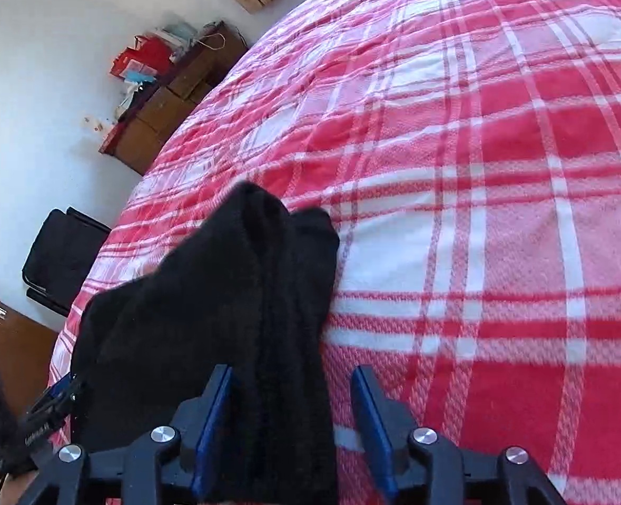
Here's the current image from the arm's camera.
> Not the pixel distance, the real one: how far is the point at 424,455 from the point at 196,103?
~2.199 m.
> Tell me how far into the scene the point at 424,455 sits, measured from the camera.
~0.065 m.
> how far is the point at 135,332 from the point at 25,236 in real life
~2.108 m.
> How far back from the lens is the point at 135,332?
~0.163 m.
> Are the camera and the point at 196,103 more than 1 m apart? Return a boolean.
True
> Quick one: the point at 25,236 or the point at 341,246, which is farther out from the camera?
The point at 25,236.
